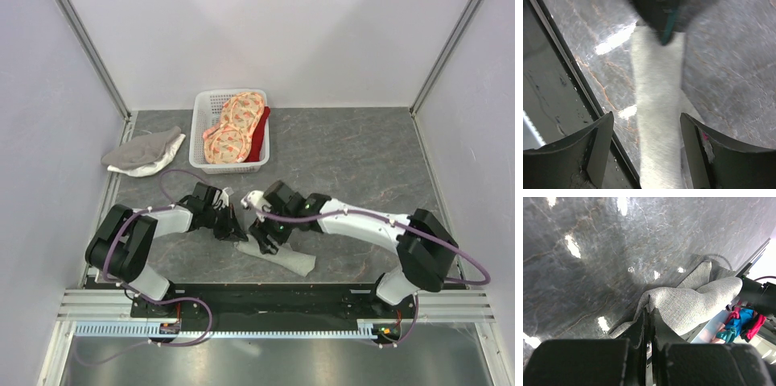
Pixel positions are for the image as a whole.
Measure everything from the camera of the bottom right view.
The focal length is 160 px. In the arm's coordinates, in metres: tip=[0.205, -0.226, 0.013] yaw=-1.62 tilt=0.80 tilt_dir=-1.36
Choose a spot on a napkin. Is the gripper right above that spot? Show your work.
Napkin: pixel (693, 300)
Going straight down, the gripper lands at: (643, 306)
Error right in the picture ≈ 0.053 m
Error up in the picture ≈ -0.009 m (as if seen from straight overhead; perspective puts the point's pixel above the landing spot)
Picture right, in the arm's axes = (cos(yaw), sin(yaw)) = (cos(-1.62), sin(-1.62)) = (-0.049, -0.999)
Picture up, in the arm's axes = (-sin(yaw), cos(yaw)) = (0.999, -0.049)
Move = error right * picture right + error up * picture up = 0.053 * (-0.049, -0.999) + (-0.009) * (0.999, -0.049) = (-0.012, -0.053) m
Target = tip + move = (0.205, -0.226) + (-0.012, -0.053) = (0.193, -0.279) m
Distance to move = sqrt((-0.012)^2 + (-0.053)^2) = 0.054 m
Lined up (within 0.02 m)? 0.054 >= 0.02, so no
